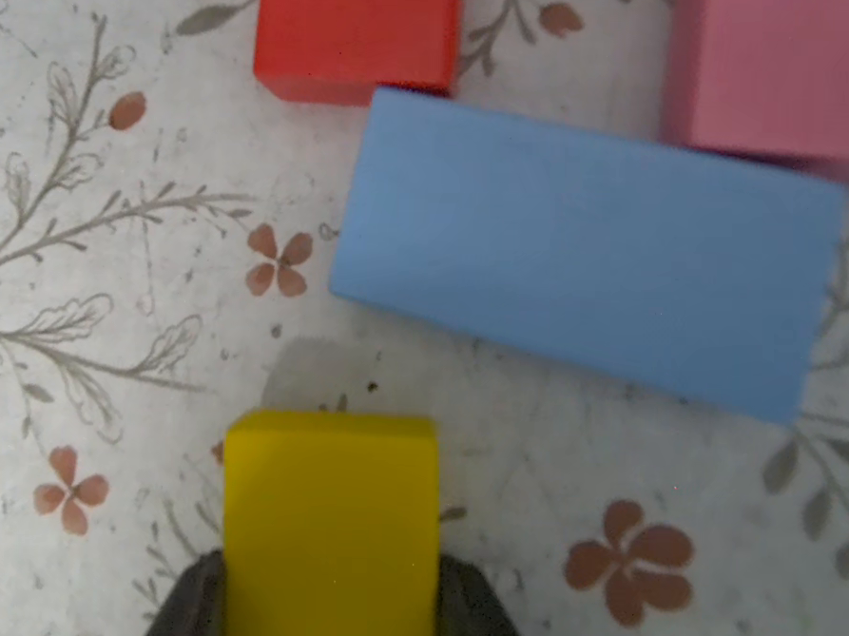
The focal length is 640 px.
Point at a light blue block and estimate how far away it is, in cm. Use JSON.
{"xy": [636, 260], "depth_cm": 8.1}
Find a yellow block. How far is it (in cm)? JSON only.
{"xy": [332, 549], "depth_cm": 8.4}
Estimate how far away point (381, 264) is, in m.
0.089
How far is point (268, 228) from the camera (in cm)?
10.9
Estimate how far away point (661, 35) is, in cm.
9.6
